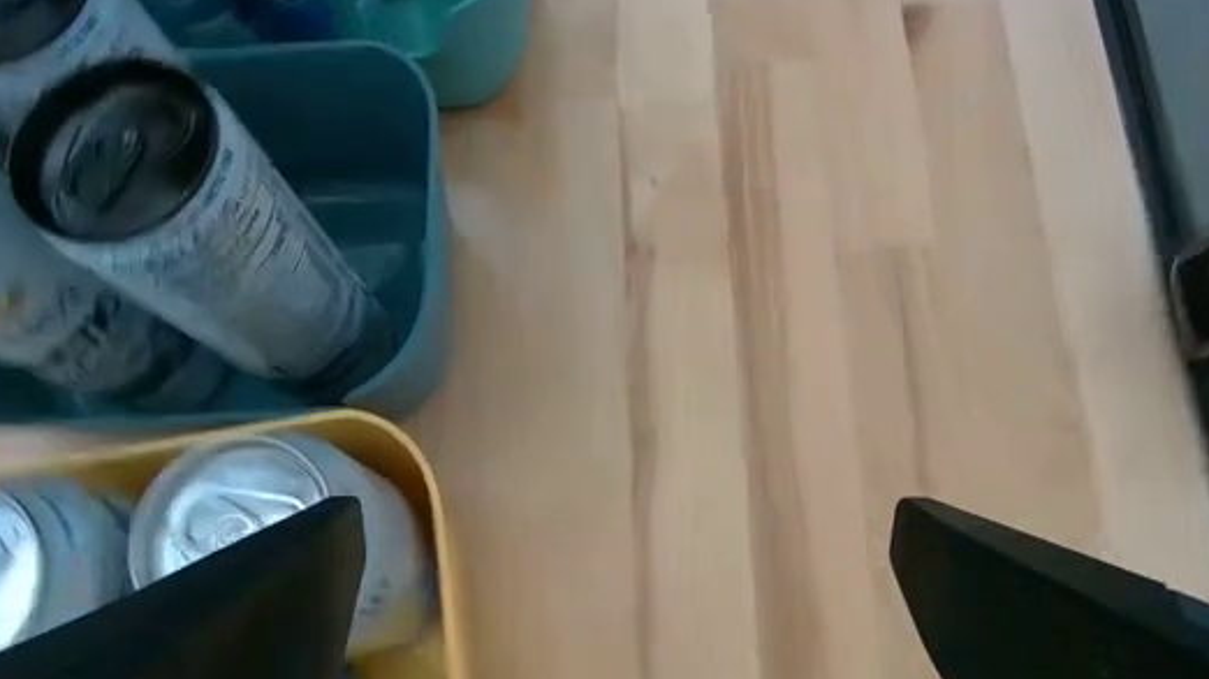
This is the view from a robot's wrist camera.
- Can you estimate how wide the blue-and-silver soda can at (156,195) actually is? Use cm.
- approx. 5.1 cm
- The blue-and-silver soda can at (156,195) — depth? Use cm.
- approx. 18.5 cm
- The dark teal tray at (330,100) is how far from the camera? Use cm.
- approx. 30.7 cm
